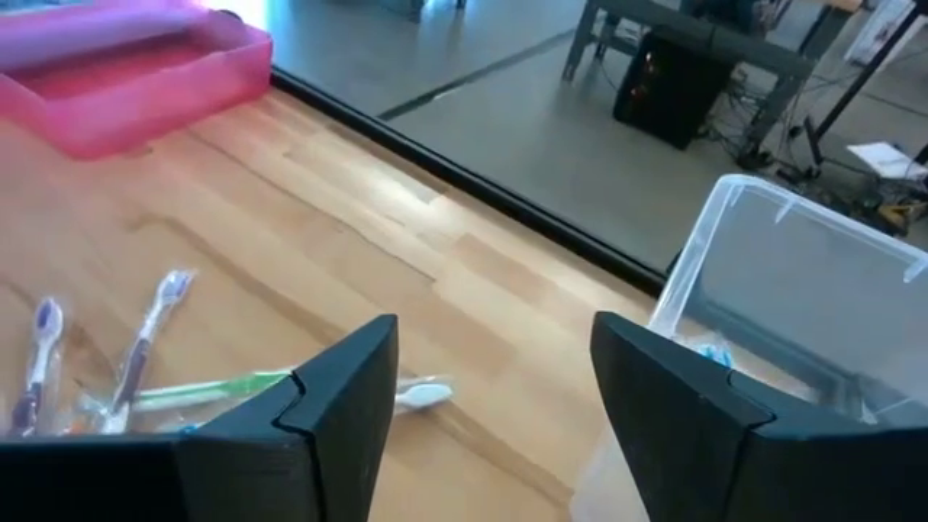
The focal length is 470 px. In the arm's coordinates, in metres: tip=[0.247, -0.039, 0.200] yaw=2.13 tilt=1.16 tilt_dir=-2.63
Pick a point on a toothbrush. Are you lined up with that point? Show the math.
Toothbrush: at (50, 316)
Going straight down, the gripper lands: below the picture
Gap right in the picture ≈ -0.267 m
Gap up in the picture ≈ 0.131 m
Picture right, in the arm's axes = (cos(yaw), sin(yaw)) = (cos(2.13), sin(2.13)) = (-0.531, 0.848)
Picture up, in the arm's axes = (-sin(yaw), cos(yaw)) = (-0.848, -0.531)
Move = gap right × picture right + gap up × picture up = -0.267 × (-0.531, 0.848) + 0.131 × (-0.848, -0.531) = (0.031, -0.296) m
New position = tip + move = (0.247, -0.039) + (0.031, -0.296) = (0.278, -0.335) m
Distance to move = √(0.031² + (-0.296)²) = 0.298 m
Lined up (within 0.02 m)? 0.298 ≥ 0.02, so no
